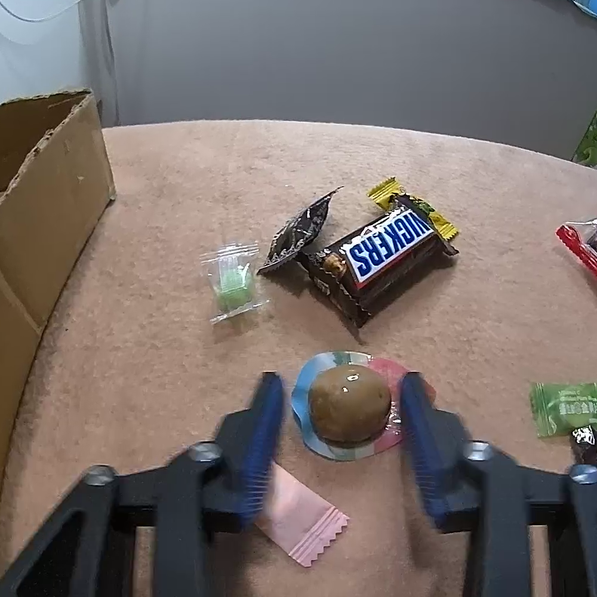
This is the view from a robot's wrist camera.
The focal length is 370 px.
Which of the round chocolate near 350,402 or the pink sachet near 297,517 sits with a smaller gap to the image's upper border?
the round chocolate
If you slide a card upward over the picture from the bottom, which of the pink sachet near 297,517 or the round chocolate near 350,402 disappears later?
the round chocolate
